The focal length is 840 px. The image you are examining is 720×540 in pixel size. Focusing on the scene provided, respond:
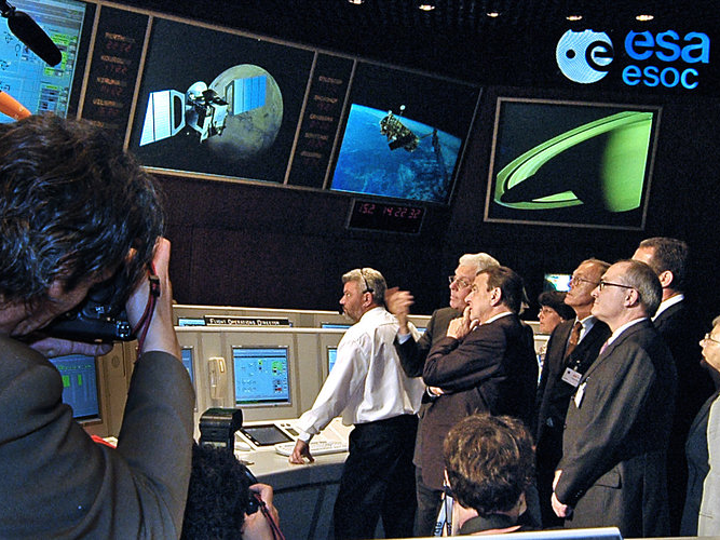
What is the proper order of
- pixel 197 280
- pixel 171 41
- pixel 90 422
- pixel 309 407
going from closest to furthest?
pixel 90 422
pixel 309 407
pixel 171 41
pixel 197 280

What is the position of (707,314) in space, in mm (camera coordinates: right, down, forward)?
(2685, 346, 6493)

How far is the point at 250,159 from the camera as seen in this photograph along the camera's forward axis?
5346 mm

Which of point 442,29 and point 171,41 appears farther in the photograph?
point 442,29

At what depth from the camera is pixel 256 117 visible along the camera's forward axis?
524cm

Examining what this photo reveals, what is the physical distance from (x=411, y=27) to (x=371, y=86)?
1.62 feet

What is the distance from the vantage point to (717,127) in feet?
20.6

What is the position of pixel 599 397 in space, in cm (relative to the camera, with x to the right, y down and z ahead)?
(79, 42, 278)

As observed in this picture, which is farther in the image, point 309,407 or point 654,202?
point 654,202

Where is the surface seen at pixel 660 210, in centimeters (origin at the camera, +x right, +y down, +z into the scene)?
(230, -46, 644)

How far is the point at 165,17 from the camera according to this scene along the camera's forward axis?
4.67 meters

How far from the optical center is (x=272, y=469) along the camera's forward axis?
10.3ft

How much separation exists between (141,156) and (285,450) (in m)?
2.32

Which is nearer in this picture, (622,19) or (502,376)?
(502,376)

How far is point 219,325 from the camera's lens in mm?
3951

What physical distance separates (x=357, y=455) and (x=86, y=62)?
2.59 meters

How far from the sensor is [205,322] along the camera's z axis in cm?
412

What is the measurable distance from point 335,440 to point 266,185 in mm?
2224

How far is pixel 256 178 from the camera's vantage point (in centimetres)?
543

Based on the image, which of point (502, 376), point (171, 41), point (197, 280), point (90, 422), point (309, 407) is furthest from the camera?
point (197, 280)

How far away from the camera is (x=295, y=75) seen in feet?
17.3

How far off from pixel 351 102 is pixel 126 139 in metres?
1.50

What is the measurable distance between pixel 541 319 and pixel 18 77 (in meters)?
3.16
